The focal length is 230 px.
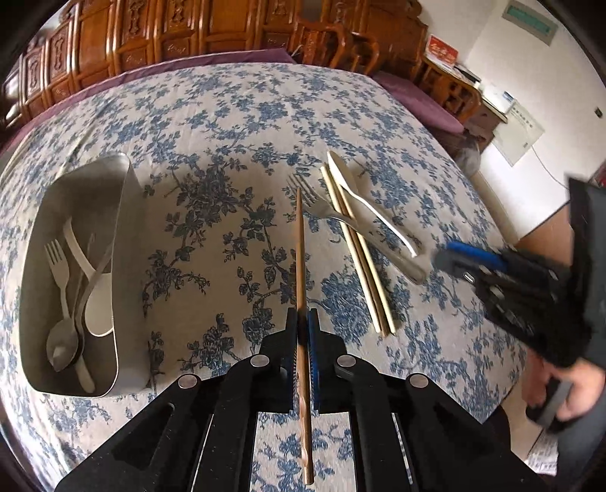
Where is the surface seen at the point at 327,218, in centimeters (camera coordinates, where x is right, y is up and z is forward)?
(2.6, 4.1, 23.6)

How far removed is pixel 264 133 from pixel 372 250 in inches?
8.27

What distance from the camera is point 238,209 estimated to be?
219 millimetres

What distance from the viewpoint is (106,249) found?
158 millimetres

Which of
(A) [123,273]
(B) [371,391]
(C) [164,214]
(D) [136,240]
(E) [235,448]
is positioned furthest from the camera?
(C) [164,214]

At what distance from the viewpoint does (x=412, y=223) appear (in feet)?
0.861

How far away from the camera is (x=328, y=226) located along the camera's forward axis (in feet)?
0.761

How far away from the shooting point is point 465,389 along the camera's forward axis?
179 mm

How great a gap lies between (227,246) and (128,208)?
0.097m

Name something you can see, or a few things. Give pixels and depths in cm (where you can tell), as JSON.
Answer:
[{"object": "single brown wooden chopstick", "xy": [300, 249]}, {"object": "white plastic fork", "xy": [57, 257]}, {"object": "blue-flowered white tablecloth", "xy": [227, 125], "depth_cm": 27.8}, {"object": "metal spoon", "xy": [63, 342]}]

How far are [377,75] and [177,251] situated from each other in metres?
1.183

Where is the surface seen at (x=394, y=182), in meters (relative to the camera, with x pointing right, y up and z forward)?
(0.126, 0.102, 0.291)

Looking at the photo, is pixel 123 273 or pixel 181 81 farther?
pixel 181 81

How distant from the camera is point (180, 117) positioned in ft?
0.897

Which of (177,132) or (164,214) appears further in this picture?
(177,132)

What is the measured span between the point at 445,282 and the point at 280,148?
259 mm

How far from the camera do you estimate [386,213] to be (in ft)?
0.849

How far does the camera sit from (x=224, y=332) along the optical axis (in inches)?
6.58
